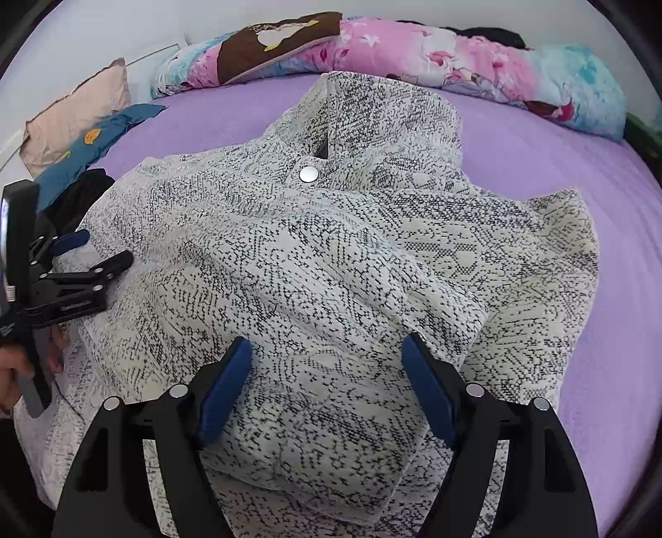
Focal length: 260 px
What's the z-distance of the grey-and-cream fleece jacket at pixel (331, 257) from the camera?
120 mm
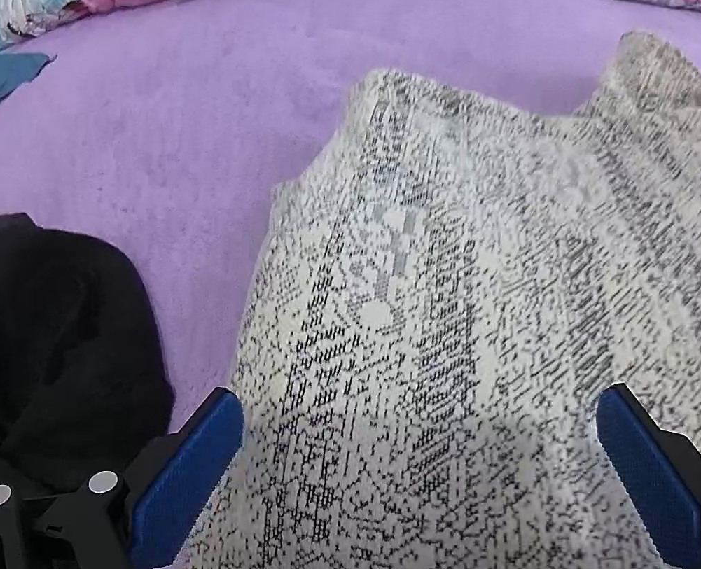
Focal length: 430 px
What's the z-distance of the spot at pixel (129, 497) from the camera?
69 mm
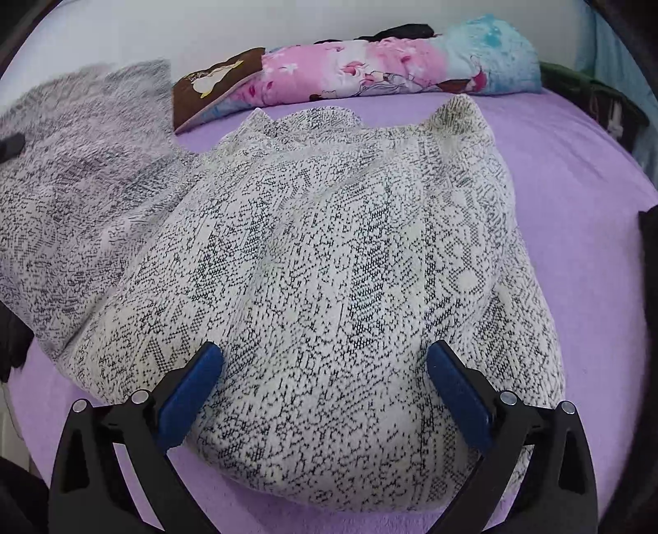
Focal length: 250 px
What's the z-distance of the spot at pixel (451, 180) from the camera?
155 mm
